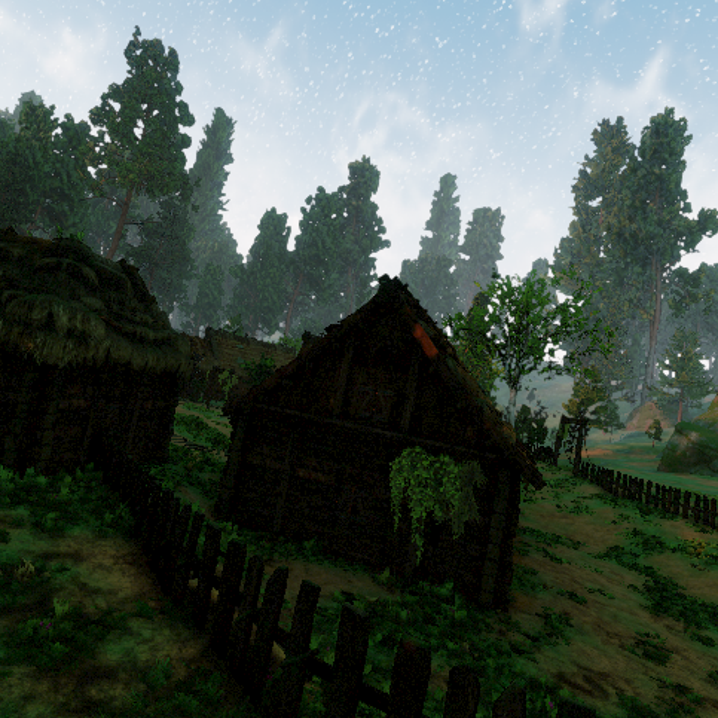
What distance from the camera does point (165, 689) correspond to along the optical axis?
4703 mm

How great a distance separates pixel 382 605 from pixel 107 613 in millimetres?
6606

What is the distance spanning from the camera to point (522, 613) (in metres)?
12.1

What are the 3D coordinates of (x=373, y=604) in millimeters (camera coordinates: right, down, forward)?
(288, 5400, 10716)

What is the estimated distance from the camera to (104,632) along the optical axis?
531 cm

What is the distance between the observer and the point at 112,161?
72.0m

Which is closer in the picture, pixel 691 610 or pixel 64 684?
pixel 64 684

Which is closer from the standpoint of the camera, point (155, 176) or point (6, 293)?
point (6, 293)

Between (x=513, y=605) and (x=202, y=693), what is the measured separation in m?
9.93

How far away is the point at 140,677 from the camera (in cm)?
472

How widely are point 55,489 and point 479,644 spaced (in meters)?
9.32

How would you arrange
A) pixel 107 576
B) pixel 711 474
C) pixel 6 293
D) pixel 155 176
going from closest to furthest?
pixel 107 576
pixel 6 293
pixel 711 474
pixel 155 176

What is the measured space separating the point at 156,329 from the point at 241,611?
12.2m

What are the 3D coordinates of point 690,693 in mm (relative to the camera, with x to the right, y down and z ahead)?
(6420, 6503, 9877)

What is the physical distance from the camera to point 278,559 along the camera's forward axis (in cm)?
1223

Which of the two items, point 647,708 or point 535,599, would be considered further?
point 535,599

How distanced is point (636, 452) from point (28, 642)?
71000mm

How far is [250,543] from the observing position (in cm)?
1281

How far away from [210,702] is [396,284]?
10846mm

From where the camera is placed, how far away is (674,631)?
1312cm

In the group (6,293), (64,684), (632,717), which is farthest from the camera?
(6,293)

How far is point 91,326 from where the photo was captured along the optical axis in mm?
11607

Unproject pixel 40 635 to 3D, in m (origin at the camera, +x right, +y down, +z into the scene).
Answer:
(-3.32, 2.87, 4.86)
